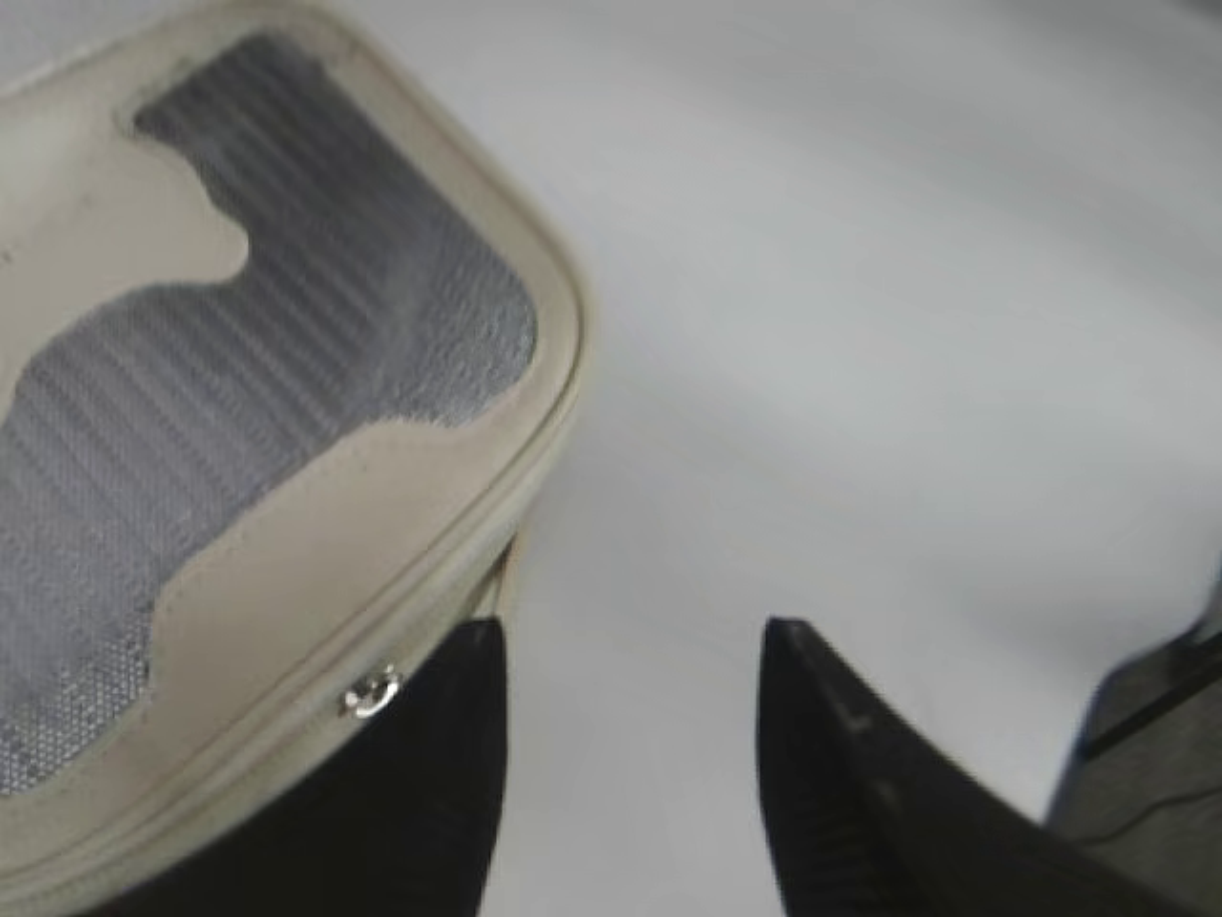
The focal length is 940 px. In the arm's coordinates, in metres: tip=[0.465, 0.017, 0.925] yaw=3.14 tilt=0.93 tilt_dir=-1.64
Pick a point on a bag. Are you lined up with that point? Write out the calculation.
Bag: pixel (294, 333)
Going straight down, the gripper lands at: (564, 882)
Offset right in the picture ≈ -0.068 m
Offset up in the picture ≈ 0.091 m
Picture right, in the arm's axes = (cos(yaw), sin(yaw)) = (cos(3.14), sin(3.14)) = (-1.000, 0.002)
Picture up, in the arm's axes = (-sin(yaw), cos(yaw)) = (-0.002, -1.000)
Move = offset right × picture right + offset up × picture up = -0.068 × (-1.000, 0.002) + 0.091 × (-0.002, -1.000) = (0.068, -0.091) m
New position = tip + move = (0.465, 0.017) + (0.068, -0.091) = (0.533, -0.074) m
Length of the move = √(0.068² + (-0.091)²) = 0.114 m
Lined up (within 0.02 m)? 0.114 ≥ 0.02, so no
